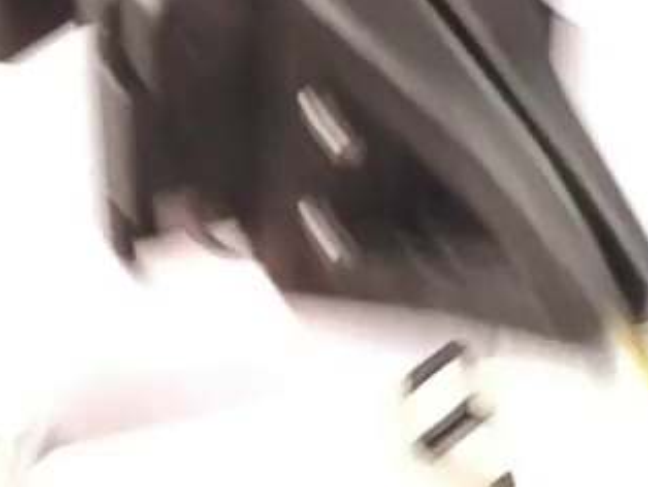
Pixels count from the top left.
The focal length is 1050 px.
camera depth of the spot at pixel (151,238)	7.9 inches
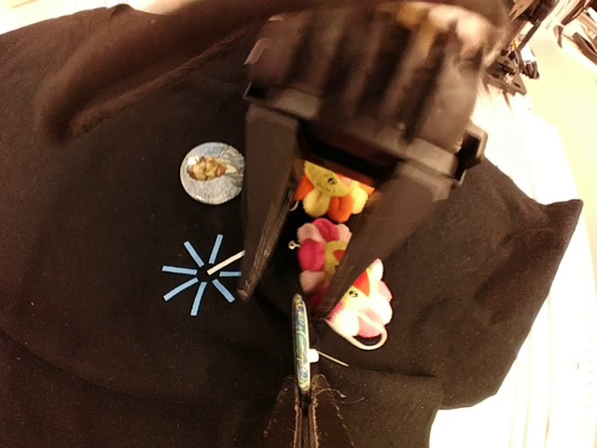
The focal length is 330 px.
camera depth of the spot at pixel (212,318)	6.8 inches
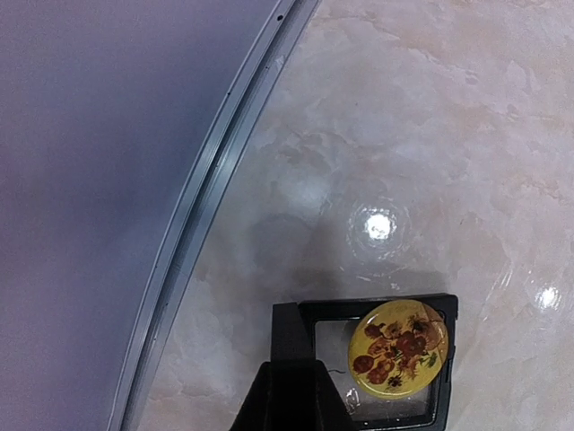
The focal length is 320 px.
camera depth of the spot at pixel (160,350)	5.8 inches
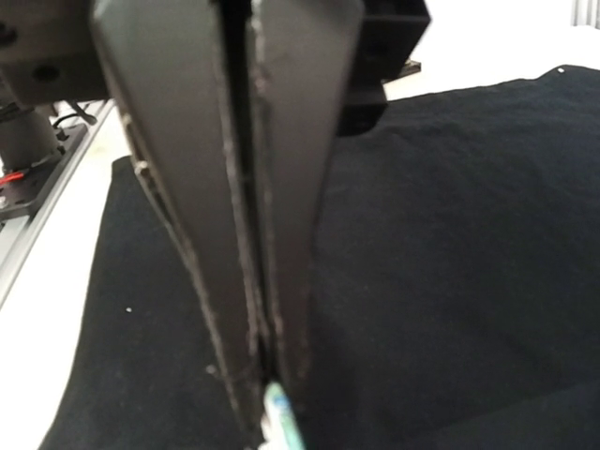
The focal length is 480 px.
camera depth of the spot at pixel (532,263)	9.2 inches
